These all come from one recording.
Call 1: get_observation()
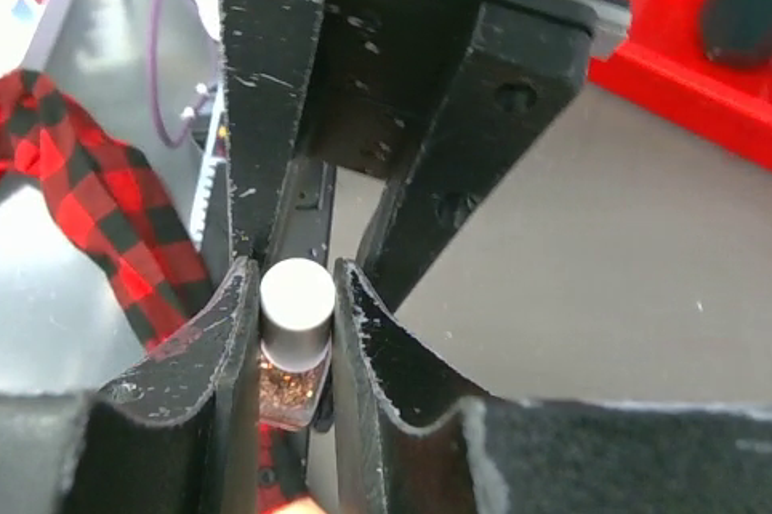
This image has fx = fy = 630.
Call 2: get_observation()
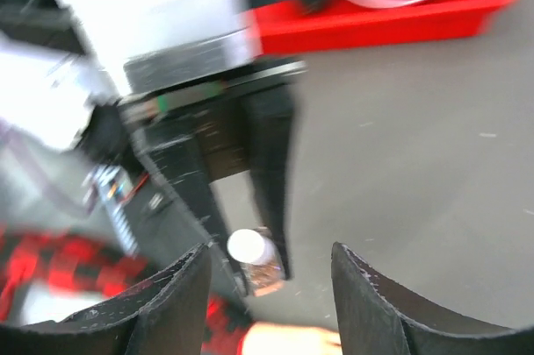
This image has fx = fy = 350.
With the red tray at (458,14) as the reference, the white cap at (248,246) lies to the left in the picture.
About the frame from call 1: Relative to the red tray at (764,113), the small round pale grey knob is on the left in the image.
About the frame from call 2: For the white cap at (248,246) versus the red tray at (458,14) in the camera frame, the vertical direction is down.
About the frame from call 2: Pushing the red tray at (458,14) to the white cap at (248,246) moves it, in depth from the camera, closer
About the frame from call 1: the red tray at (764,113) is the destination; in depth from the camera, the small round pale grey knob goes farther
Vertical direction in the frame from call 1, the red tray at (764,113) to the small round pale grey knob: down.
